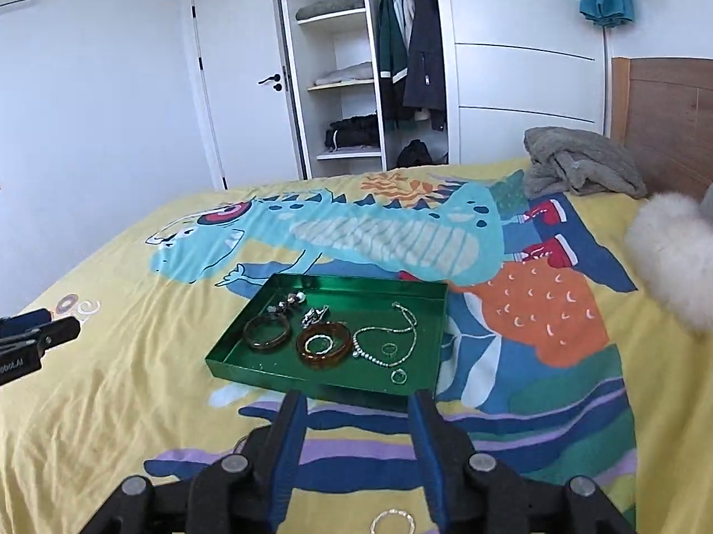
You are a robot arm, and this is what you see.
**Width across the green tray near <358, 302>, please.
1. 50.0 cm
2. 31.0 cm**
2.

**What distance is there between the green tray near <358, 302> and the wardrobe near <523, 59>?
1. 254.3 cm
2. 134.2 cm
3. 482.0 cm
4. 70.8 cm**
2.

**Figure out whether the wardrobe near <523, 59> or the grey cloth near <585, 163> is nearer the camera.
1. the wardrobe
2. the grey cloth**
2.

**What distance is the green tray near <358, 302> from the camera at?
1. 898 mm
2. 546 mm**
2.

